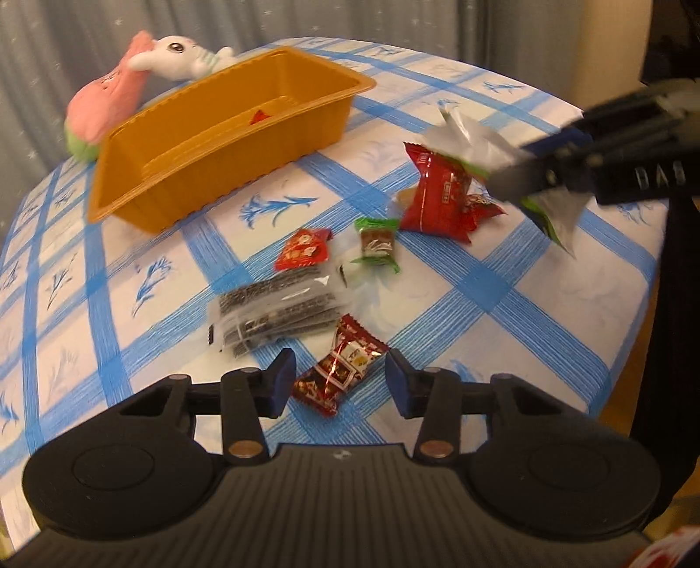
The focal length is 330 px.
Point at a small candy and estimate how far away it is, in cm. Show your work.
Position in the image: (355, 348)
Edges: (307, 403), (366, 331)
Apparent span = √((366 − 307)² + (403 − 331)²) = 93 px
True span ≈ 4.8 cm
Distance from the camera = focal length × true span ÷ apparent span = 330 × 4.8 ÷ 93 = 17.0 cm
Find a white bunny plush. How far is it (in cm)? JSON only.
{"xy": [176, 58], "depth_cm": 38.8}
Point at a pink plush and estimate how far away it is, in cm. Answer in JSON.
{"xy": [110, 99], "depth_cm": 37.5}
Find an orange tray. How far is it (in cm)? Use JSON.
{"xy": [154, 186], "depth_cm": 21.9}
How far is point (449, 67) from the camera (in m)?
0.405
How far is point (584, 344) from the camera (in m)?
0.152
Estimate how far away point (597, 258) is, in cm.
18.2
